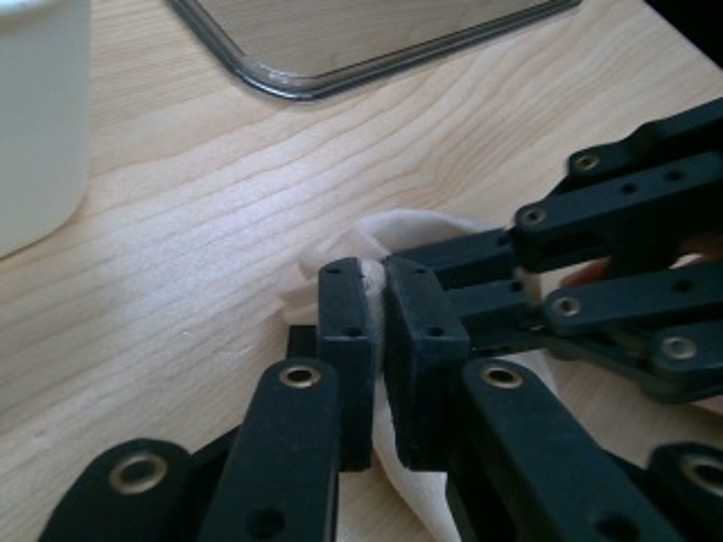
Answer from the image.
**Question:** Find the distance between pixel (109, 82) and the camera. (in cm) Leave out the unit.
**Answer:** 16.4

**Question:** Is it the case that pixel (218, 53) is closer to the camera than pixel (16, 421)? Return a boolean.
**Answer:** False

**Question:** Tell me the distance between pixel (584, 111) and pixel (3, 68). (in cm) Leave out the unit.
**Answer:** 28.4

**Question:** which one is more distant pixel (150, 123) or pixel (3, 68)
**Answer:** pixel (150, 123)

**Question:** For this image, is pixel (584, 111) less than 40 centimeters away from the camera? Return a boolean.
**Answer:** True

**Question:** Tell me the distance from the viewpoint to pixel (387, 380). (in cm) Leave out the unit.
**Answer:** 9.2

